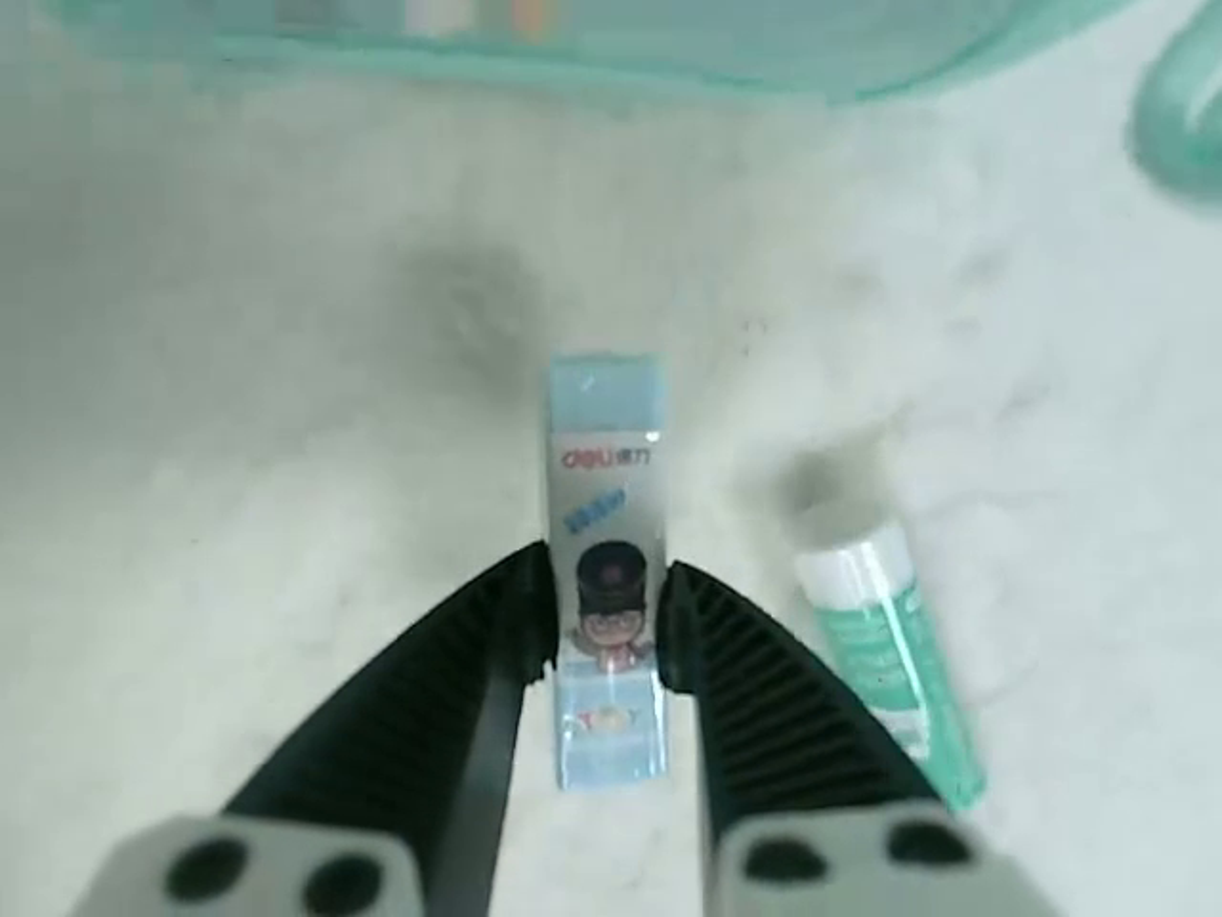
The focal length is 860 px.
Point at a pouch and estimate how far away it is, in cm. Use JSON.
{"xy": [575, 39], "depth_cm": 14.5}
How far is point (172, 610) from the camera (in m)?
0.153
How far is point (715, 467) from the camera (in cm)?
16.8
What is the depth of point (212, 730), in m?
0.159
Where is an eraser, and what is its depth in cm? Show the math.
Position in the image: (606, 461)
Edge pixels: (604, 354), (609, 785)
Apparent size = sqrt((609 - 604)^2 + (785 - 354)^2) = 431 px
True size: about 6.9 cm
Depth = focal length * true size / apparent size = 860 * 6.9 / 431 = 13.8 cm
